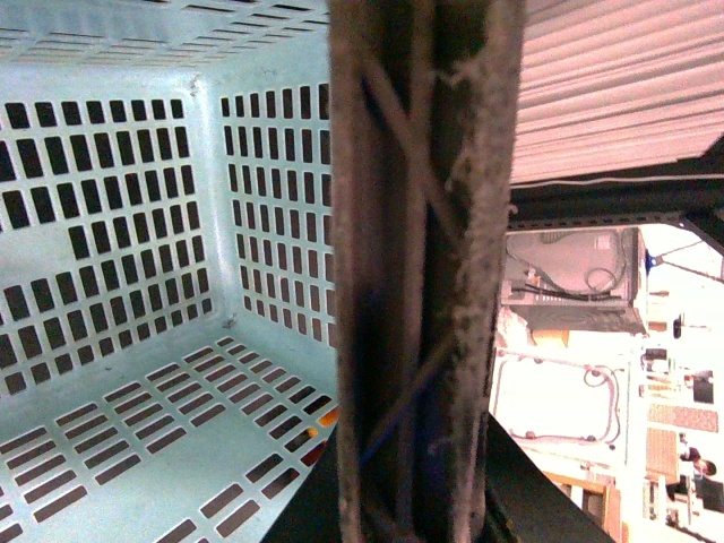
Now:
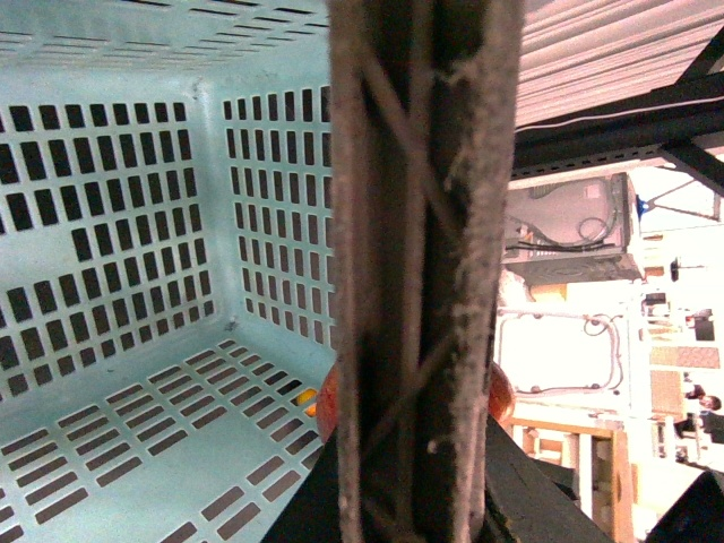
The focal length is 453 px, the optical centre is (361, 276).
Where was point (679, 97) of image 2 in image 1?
[706, 169]
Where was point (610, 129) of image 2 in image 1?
[635, 192]
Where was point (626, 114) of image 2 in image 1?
[651, 180]
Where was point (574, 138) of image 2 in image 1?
[599, 197]
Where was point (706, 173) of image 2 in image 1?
out of view
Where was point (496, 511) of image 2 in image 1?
on the gripper
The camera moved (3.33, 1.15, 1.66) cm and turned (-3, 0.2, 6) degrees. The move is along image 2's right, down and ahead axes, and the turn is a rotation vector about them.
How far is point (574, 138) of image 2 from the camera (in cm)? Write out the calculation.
Match in image 1: (599, 197)
Lens distortion: small
Without the rotation = (599, 197) rotated by (3, -0.2, -6) degrees = (589, 148)
Disparity in x = 589 - 574 = 15 px
Pixels from centre = 589 - 361 = 228 px
Depth = (focal length * move right - pixels from centre * move ahead) / disparity = (453 * 3.33 - 228 * 1.66) / 15 = (1508.49 - 378.48) / 15 = 1130.01 / 15 = 75.3 cm
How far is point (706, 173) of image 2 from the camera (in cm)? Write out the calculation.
Match in image 1: out of view, so can't triangulate
Depth: about 66.1 cm
